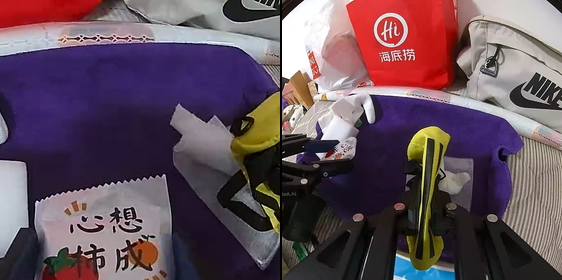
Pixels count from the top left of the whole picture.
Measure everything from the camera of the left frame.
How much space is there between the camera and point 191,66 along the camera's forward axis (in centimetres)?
24.6

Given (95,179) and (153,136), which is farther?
(153,136)

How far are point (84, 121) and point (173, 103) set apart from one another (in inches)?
3.10

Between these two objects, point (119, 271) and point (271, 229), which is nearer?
point (119, 271)

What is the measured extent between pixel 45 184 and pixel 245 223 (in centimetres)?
13.9

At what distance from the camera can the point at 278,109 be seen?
5.91 inches

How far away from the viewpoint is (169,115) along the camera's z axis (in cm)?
23.0

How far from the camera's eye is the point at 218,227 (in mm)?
182

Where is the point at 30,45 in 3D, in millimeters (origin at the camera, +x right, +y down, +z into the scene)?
(-77, -70, 188)

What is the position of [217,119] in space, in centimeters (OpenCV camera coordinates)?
(6.8, -1.8, 24.1)

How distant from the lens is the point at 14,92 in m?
0.185

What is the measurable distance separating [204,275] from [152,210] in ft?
0.121

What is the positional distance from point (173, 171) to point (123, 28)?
0.128 metres

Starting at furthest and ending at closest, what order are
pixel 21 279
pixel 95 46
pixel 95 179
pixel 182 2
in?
pixel 182 2 → pixel 95 46 → pixel 95 179 → pixel 21 279

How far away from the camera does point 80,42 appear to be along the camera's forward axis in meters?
0.205

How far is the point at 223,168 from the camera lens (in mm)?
198

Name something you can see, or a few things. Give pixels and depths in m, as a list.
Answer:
- rolled sheet (63,45): 0.198 m
- purple towel (109,100): 0.218 m

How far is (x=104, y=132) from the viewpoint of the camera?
0.665 ft
